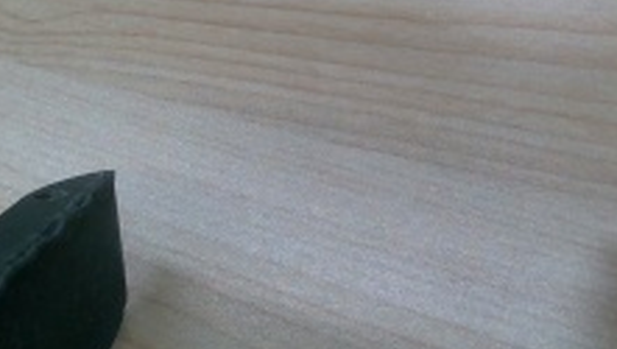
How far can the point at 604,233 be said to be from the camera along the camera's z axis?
103 mm

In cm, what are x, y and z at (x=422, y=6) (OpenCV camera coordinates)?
(2.5, -3.6, 12.8)

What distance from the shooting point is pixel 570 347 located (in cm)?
9.5

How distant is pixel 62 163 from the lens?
117 mm

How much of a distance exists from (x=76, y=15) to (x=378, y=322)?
3.60 inches

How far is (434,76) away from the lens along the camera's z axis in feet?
0.39

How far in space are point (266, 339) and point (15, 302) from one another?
0.145ft

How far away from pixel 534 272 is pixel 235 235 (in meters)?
0.05

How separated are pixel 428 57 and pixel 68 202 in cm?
7.5

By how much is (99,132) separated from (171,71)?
0.02 m

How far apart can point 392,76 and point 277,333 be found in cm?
5.4

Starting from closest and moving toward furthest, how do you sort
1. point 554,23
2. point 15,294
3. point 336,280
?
point 15,294, point 336,280, point 554,23

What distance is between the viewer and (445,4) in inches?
5.03

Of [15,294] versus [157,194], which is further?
[157,194]

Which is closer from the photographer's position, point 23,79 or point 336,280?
point 336,280

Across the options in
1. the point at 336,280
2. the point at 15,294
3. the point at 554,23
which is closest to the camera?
the point at 15,294

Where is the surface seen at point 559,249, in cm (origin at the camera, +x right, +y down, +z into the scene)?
(4.3, 1.3, 10.2)

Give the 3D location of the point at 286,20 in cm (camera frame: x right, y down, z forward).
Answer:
(-0.5, -3.3, 12.8)

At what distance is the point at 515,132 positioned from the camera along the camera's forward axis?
0.371 feet

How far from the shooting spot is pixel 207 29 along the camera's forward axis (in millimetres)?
129

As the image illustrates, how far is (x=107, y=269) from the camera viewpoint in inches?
3.31

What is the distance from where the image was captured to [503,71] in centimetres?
11.9

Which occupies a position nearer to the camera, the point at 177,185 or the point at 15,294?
the point at 15,294
